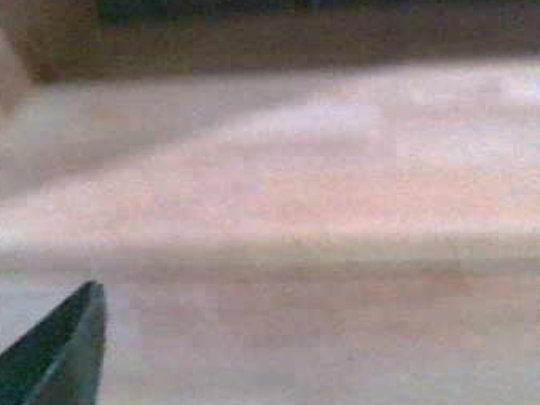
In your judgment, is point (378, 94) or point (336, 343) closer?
point (336, 343)

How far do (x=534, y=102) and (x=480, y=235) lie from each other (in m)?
0.134

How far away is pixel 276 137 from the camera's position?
33.4cm

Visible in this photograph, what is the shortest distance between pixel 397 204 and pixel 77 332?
0.673ft

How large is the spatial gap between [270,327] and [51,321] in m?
0.205

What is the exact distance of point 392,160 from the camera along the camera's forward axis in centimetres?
30.7

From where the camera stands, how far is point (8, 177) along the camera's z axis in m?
0.317

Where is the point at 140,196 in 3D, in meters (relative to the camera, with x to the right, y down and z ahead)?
(-0.060, -0.003, 0.295)

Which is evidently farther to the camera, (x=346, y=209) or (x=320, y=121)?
(x=320, y=121)

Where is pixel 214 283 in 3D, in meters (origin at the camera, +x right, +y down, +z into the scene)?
(-0.024, 0.034, 0.277)

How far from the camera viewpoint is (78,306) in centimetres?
9.2

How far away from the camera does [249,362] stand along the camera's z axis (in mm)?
300

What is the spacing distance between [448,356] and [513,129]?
122mm

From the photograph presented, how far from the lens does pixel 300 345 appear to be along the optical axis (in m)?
0.292

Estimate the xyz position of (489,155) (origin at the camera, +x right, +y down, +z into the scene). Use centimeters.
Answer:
(10.6, -2.3, 30.6)

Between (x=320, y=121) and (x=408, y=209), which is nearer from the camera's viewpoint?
(x=408, y=209)

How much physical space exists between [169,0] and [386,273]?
406mm

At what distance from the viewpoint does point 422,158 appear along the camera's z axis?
306mm

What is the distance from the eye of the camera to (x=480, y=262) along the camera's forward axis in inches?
10.36

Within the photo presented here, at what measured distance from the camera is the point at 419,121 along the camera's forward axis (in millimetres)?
341

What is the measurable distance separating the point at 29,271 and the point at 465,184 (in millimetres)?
198
